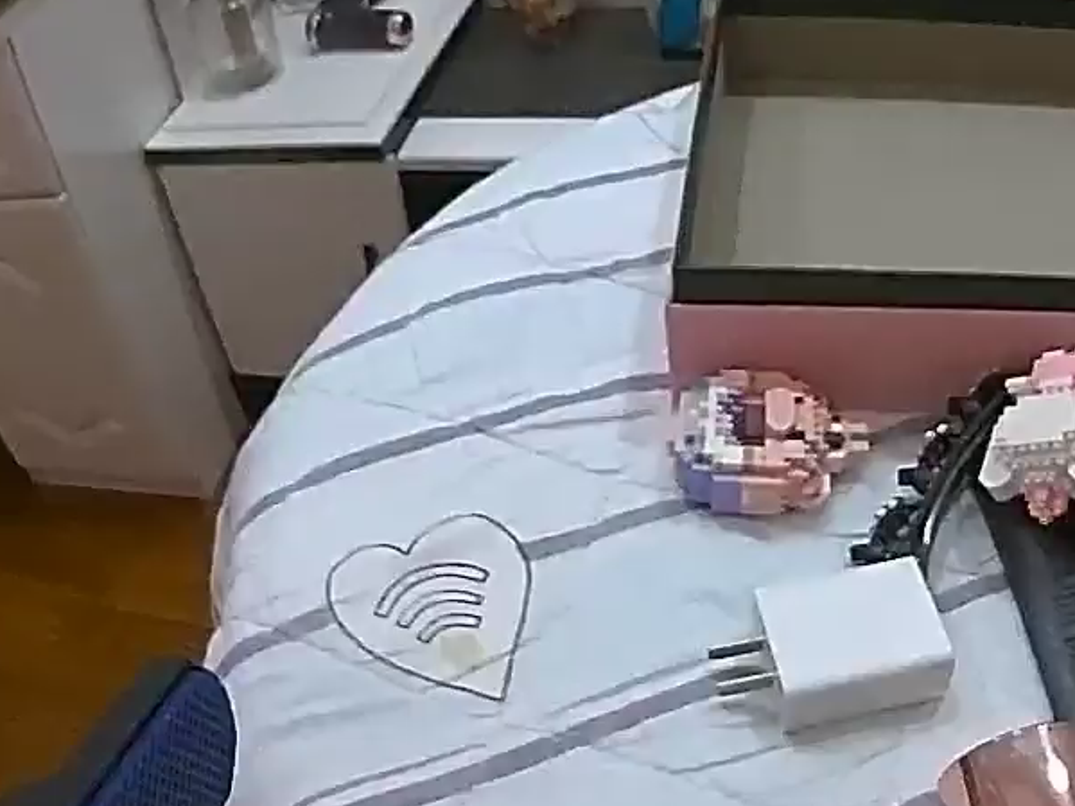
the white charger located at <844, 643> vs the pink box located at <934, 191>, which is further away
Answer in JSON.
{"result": "pink box"}
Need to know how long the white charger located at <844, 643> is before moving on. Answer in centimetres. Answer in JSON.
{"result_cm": 6.7}
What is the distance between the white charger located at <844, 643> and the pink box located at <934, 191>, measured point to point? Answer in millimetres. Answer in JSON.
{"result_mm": 251}
